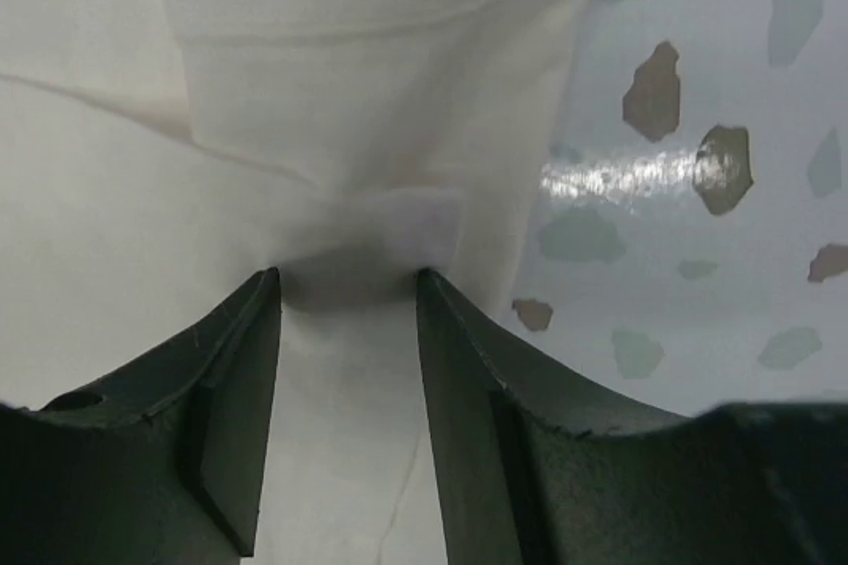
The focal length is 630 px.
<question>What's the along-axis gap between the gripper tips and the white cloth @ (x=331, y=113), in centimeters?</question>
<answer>Around 2.8 centimeters to go.</answer>
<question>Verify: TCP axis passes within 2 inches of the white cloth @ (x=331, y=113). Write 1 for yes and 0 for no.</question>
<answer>1</answer>
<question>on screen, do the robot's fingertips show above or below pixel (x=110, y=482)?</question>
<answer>In the photo, the robot's fingertips are above pixel (x=110, y=482).</answer>
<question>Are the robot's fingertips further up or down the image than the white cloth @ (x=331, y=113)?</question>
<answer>The robot's fingertips are further down in the image.</answer>
